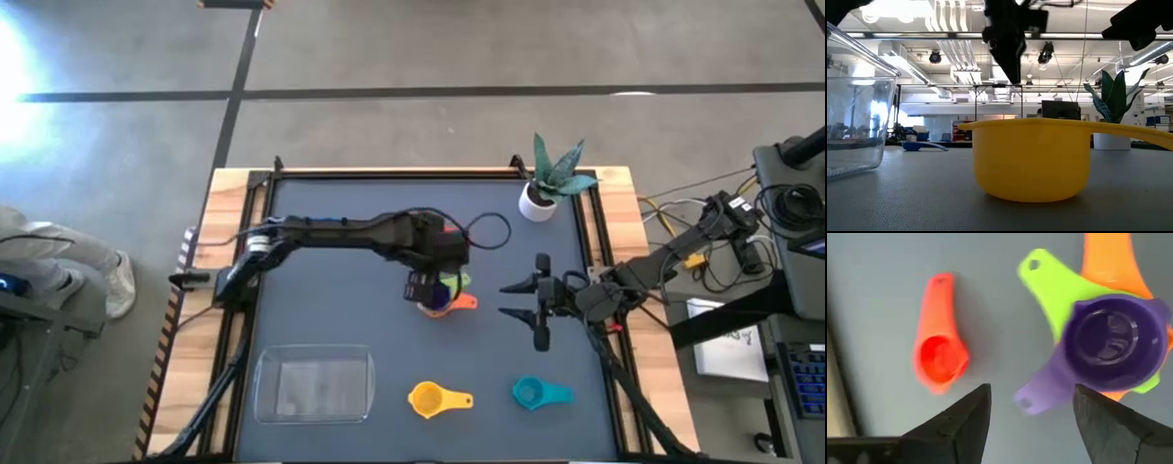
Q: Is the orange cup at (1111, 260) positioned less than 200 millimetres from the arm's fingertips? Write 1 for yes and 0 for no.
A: 1
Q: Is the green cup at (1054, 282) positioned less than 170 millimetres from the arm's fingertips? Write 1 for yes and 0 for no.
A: 1
